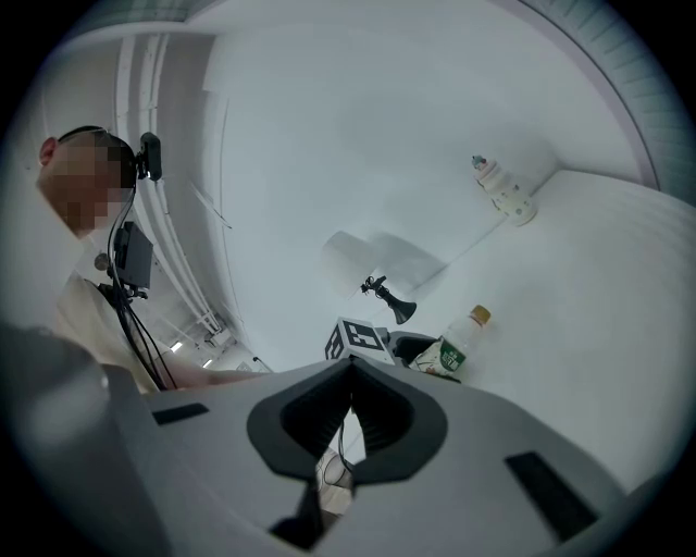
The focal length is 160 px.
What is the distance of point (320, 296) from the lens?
103.1cm

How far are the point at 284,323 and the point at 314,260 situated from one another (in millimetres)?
1104

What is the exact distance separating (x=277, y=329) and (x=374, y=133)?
2062mm

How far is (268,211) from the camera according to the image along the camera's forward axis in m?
0.850

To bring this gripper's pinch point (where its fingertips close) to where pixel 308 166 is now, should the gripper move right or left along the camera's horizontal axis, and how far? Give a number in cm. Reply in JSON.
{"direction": "left", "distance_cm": 15.9}

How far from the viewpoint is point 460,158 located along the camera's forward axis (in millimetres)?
329

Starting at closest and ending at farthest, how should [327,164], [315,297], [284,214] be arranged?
[327,164]
[284,214]
[315,297]

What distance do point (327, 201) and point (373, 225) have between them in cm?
21.5

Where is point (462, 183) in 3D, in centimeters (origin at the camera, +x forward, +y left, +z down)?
(36.6, -31.6, -27.2)

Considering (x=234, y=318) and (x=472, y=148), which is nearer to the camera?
(x=472, y=148)

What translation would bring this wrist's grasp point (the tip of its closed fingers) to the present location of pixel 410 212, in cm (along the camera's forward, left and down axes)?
(38.9, -20.6, -27.5)

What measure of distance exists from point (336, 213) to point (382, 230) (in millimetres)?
202

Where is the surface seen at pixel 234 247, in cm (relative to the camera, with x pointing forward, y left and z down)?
(133.6, 107.9, -30.8)

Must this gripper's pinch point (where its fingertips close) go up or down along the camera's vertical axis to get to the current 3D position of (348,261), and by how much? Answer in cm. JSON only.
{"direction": "up", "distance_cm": 11.2}

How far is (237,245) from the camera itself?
4.204 ft

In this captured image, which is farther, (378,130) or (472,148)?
(378,130)

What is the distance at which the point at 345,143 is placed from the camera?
0.453m

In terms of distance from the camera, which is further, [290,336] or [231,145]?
[290,336]

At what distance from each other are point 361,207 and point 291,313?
45.95 inches

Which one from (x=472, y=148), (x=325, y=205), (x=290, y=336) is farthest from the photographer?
(x=290, y=336)

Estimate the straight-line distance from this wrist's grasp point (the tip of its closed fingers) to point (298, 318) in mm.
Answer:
1395

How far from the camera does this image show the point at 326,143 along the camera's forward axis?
0.479 m

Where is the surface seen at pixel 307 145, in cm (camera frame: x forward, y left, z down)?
(51.5, 16.3, -52.0)

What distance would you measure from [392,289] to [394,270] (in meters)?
0.104

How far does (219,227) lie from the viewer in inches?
52.72

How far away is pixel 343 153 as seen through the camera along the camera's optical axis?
480 mm

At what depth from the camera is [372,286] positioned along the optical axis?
60.1cm
